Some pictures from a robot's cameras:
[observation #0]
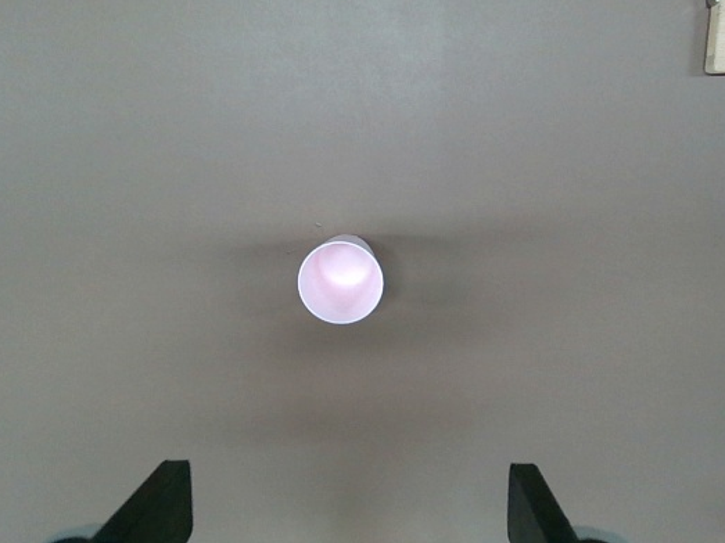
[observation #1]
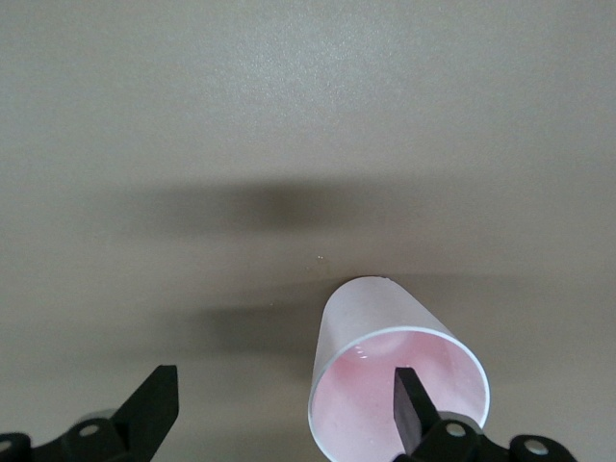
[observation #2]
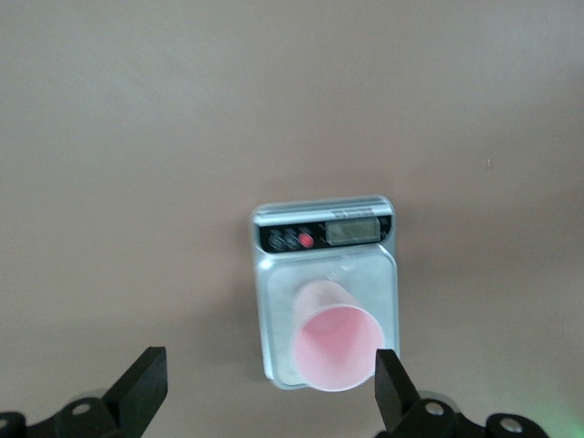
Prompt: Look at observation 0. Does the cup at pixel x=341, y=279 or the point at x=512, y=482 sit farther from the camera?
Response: The more distant is the cup at pixel x=341, y=279.

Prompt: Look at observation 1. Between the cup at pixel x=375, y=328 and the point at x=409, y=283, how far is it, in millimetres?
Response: Straight line: 86mm.

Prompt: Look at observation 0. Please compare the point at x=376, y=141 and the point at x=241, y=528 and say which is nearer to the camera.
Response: The point at x=376, y=141 is closest.

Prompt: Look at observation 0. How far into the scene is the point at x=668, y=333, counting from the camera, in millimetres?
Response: About 568mm from the camera.

